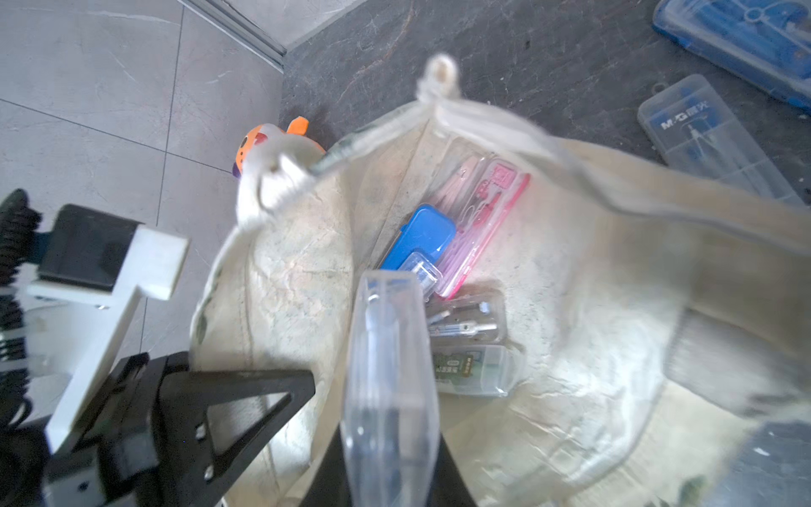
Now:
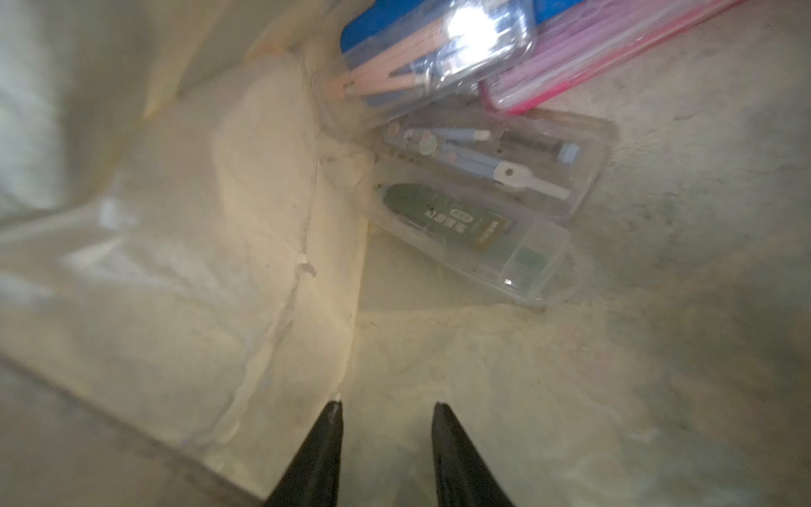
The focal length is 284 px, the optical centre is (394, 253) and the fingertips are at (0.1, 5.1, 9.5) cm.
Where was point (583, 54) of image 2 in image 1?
[464, 261]
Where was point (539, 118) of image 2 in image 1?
[464, 294]
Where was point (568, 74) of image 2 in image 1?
[462, 271]
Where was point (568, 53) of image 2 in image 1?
[458, 263]
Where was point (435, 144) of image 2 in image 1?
[427, 329]
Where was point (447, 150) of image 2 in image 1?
[433, 329]
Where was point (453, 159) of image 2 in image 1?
[438, 332]
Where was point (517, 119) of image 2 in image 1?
[455, 300]
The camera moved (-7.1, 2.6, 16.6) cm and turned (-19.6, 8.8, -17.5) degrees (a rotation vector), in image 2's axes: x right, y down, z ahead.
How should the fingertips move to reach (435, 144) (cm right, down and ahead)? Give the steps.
Same point in image 1: (427, 329)
Lens distortion: small, but non-square pixels can throw off triangulation
Estimated depth ≈ 18.8 cm
Right of the camera ≈ 2.7 cm
Down from the camera ≈ -6.7 cm
Offset = (right, down, depth) − fingertips = (2.7, -6.7, 18.8) − (0.1, 5.1, 9.5) = (2.6, -11.8, 9.3) cm
Between the fingers? no
